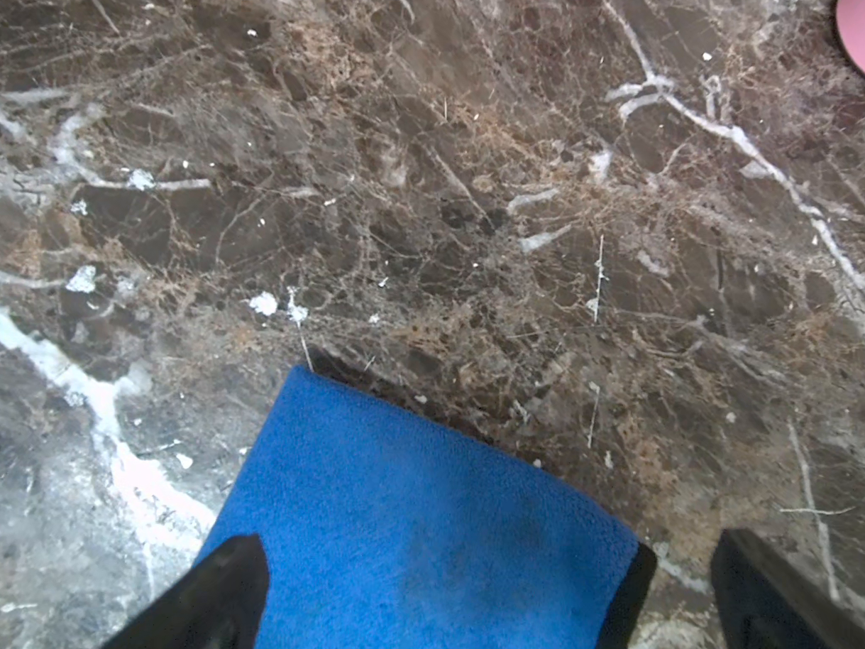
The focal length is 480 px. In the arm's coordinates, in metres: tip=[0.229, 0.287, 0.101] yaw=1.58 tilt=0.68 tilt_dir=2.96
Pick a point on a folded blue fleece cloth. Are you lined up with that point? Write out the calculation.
Folded blue fleece cloth: pixel (422, 551)
Spot straight below the gripper: (461, 488)
Gap right in the image ≈ -0.013 m
Gap up in the image ≈ -0.019 m
Image right, in the arm's axes = (cos(yaw), sin(yaw)) = (cos(1.58), sin(1.58)) = (-0.009, 1.000)
Image up, in the arm's axes = (-sin(yaw), cos(yaw)) = (-1.000, -0.009)
Move = gap right × image right + gap up × image up = -0.013 × (-0.009, 1.000) + (-0.019) × (-1.000, -0.009) = (0.019, -0.013) m
Goal = tip + move = (0.229, 0.287) + (0.019, -0.013) = (0.248, 0.274) m
Length of the move = √(0.019² + (-0.013)²) = 0.023 m
Lined up (within 0.02 m)? 0.023 ≥ 0.02, so no
